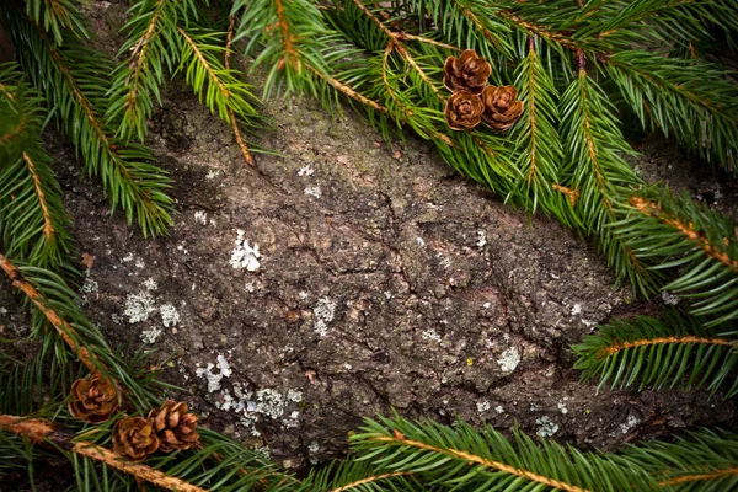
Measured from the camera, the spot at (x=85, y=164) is 504 mm away.
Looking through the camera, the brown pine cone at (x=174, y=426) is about 468 mm away.
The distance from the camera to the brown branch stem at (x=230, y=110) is 507 mm.
